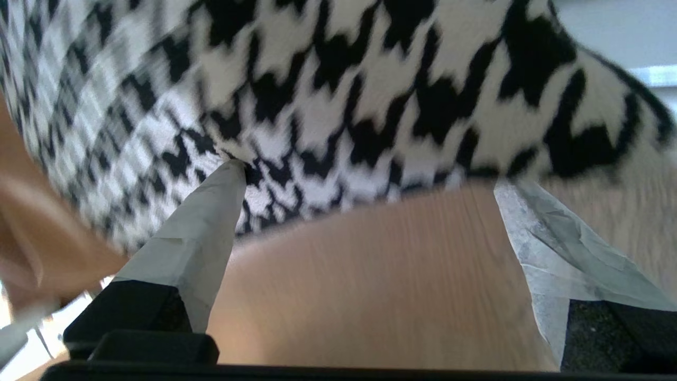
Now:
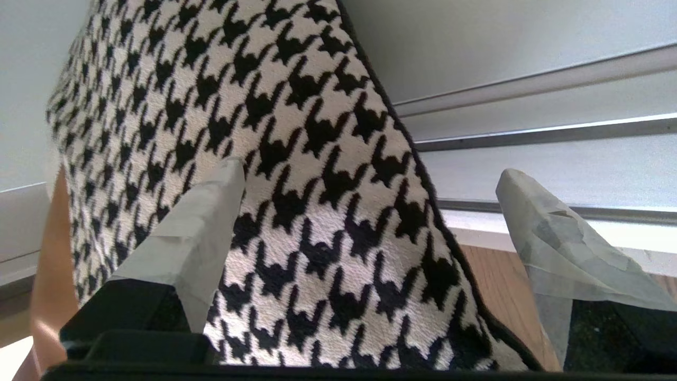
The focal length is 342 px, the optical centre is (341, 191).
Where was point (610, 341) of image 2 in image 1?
on the gripper
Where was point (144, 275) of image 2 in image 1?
on the gripper
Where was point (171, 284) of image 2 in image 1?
on the gripper
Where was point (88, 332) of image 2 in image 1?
on the gripper
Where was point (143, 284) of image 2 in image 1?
on the gripper
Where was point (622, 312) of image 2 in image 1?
on the gripper
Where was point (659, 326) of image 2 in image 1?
on the gripper
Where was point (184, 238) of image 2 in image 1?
on the gripper
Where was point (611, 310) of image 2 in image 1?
on the gripper
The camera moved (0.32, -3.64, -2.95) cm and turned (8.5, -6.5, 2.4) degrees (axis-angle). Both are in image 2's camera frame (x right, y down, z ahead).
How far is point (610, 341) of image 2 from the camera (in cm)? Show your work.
Match in image 1: it moves with the camera, so can't triangulate
Estimated depth ≈ 6.7 cm
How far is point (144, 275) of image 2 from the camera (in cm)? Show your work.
Match in image 1: it moves with the camera, so can't triangulate
Estimated depth ≈ 7.5 cm
